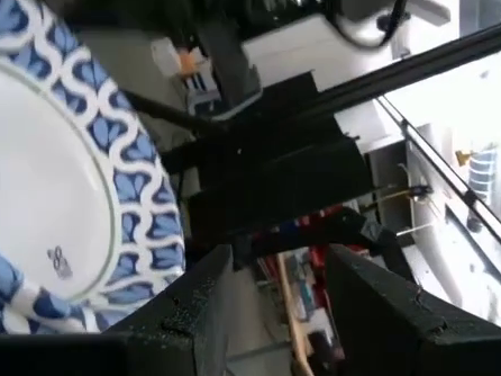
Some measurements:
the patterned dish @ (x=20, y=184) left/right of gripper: Left
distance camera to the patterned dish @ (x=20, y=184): 197 mm
